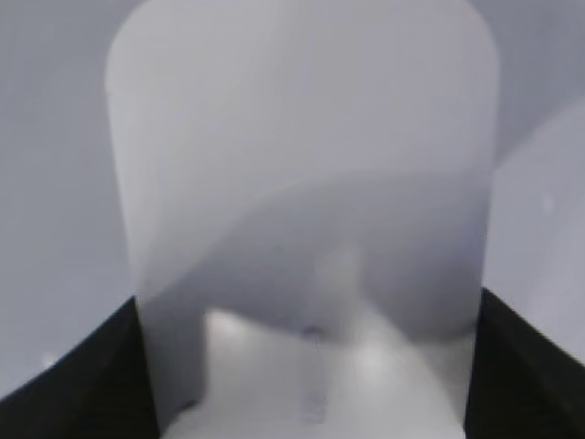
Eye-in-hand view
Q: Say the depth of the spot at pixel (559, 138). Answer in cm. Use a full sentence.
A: The spot at pixel (559, 138) has a depth from the camera of 15.4 centimeters.
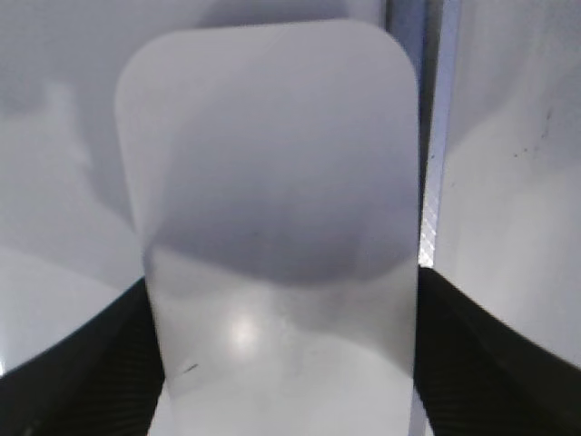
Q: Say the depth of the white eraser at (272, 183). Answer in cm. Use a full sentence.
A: The white eraser at (272, 183) has a depth from the camera of 9.2 centimeters.
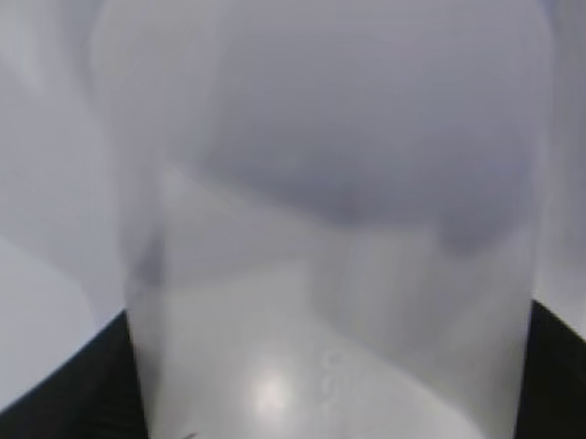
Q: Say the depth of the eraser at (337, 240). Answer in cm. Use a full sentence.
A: The eraser at (337, 240) has a depth from the camera of 9.4 centimeters.
